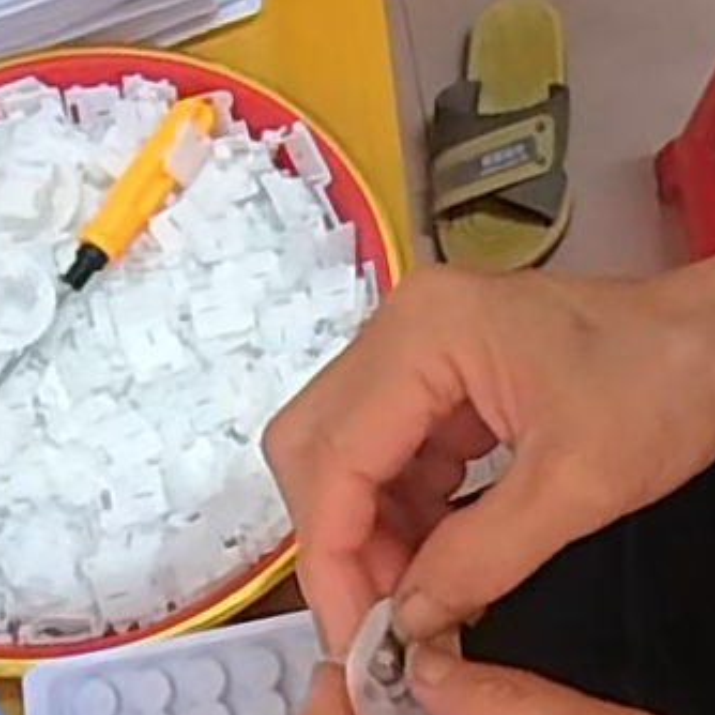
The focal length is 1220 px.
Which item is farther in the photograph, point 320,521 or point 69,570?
point 69,570

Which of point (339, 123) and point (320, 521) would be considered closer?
point (320, 521)

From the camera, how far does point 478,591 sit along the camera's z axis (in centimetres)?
26.3

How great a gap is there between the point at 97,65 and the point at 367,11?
0.505 ft

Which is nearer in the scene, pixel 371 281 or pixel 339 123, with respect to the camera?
pixel 371 281

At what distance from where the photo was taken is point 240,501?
387 millimetres

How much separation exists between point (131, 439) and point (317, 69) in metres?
0.25

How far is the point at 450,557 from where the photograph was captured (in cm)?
26.3

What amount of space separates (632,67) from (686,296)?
0.88m

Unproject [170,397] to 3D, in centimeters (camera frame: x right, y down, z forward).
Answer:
(-6.1, 1.3, 40.5)

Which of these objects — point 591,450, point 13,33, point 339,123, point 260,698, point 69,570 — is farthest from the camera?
point 339,123

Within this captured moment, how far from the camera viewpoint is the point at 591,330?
0.848 feet

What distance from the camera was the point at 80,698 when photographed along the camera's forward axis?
341mm

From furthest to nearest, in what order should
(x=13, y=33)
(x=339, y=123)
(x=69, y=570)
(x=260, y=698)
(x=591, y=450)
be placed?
(x=339, y=123)
(x=13, y=33)
(x=69, y=570)
(x=260, y=698)
(x=591, y=450)

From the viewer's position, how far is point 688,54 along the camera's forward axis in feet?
3.59

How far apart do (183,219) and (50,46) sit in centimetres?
8.8

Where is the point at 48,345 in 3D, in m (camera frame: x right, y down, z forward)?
(-0.102, -0.004, 0.417)

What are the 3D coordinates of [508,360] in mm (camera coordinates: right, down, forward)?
(32, 1, 255)

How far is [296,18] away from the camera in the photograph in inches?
22.28

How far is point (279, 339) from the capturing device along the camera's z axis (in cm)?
41.3

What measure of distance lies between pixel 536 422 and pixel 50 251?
0.23 m

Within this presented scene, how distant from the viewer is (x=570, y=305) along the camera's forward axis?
0.861 feet
